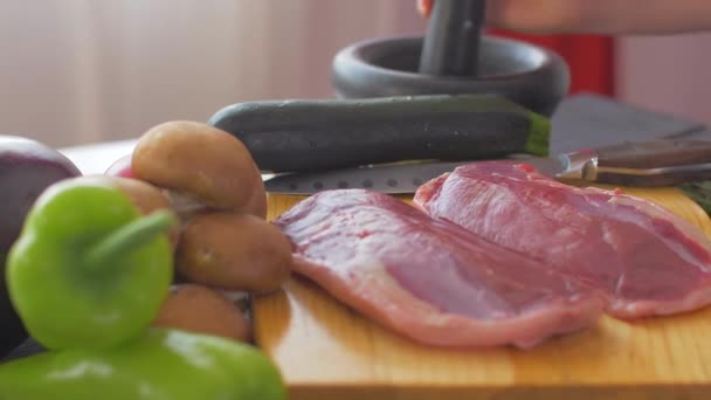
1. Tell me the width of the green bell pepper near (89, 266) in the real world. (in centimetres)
6.6 cm
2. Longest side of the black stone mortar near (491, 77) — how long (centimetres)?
15.5 cm
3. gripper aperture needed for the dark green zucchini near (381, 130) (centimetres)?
3.7 cm
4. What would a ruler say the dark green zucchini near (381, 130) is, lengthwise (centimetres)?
19.9 cm
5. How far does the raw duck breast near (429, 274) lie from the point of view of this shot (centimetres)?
71.2 cm
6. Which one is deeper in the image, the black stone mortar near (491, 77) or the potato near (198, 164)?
the black stone mortar
